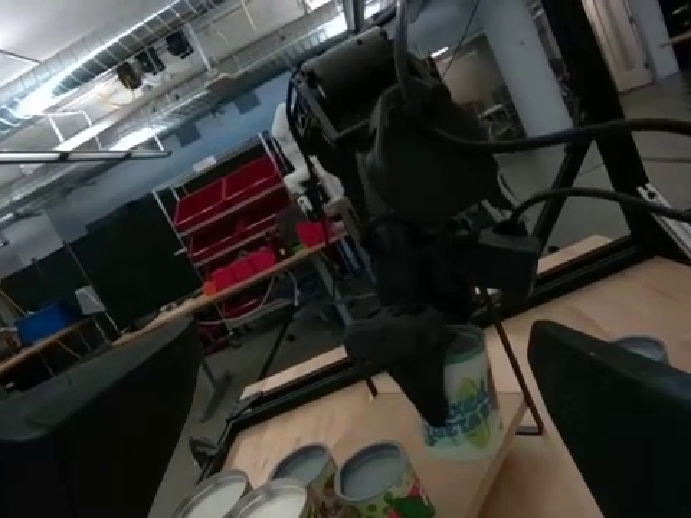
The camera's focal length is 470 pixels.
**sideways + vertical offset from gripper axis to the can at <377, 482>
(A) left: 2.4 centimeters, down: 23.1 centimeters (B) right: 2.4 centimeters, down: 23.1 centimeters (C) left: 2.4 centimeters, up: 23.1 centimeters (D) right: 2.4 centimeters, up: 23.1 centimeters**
(B)

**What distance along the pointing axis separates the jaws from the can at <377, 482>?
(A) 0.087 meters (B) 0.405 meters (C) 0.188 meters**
(C)

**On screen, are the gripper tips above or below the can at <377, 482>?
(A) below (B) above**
(B)

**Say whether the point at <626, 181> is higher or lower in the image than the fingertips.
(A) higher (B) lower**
(A)

